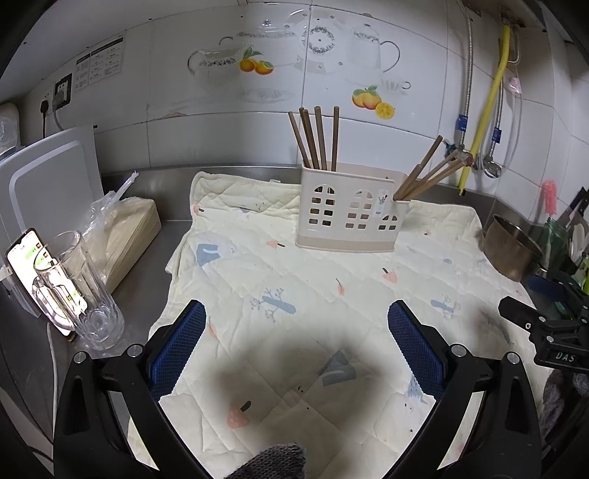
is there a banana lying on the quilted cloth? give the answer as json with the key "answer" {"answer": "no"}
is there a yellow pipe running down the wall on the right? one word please yes
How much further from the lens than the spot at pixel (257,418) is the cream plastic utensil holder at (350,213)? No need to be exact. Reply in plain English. Roughly 20cm farther from the camera.
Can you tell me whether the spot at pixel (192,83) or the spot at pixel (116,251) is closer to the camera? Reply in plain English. The spot at pixel (116,251) is nearer.
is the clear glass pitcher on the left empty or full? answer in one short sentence the clear glass pitcher is empty.
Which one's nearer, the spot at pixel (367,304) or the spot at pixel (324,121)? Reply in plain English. The spot at pixel (367,304).
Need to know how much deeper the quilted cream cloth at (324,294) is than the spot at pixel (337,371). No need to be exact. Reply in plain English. 10cm.
